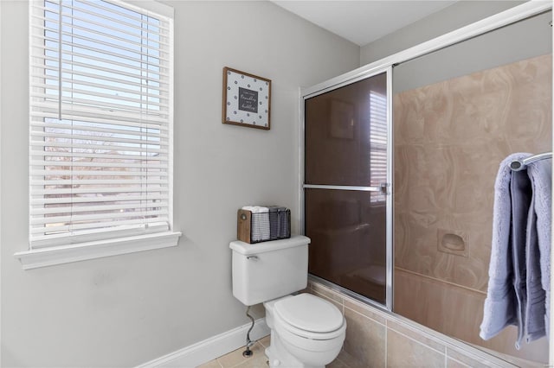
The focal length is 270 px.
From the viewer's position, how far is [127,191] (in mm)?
1531

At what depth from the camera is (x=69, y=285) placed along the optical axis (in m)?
1.37

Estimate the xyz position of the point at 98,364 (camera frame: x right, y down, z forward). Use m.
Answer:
(-0.95, 0.96, 1.45)

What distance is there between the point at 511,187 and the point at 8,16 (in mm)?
2029

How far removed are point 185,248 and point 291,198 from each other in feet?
2.99

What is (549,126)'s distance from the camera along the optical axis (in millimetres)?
1641

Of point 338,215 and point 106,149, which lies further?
point 338,215

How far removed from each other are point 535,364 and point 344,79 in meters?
1.84

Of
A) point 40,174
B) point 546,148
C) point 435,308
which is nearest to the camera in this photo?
point 40,174

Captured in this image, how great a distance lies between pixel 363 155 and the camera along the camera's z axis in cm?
182

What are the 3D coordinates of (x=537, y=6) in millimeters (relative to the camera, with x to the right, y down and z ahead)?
(1099, -752, 1158)

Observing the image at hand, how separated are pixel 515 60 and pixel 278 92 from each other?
1.59m

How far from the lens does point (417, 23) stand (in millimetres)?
2326

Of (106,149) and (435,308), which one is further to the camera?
(435,308)

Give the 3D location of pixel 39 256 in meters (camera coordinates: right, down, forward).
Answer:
(-1.11, 0.34, 1.28)

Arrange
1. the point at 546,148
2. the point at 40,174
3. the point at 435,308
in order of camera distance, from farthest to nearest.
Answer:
the point at 435,308, the point at 546,148, the point at 40,174

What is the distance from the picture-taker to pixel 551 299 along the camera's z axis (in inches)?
18.4

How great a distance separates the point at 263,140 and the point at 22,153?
1344 mm

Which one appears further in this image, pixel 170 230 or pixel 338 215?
pixel 338 215

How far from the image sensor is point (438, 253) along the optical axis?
2.16m

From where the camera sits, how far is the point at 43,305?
1311 millimetres

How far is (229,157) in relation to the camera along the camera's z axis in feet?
6.18

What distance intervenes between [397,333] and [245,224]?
1.11m
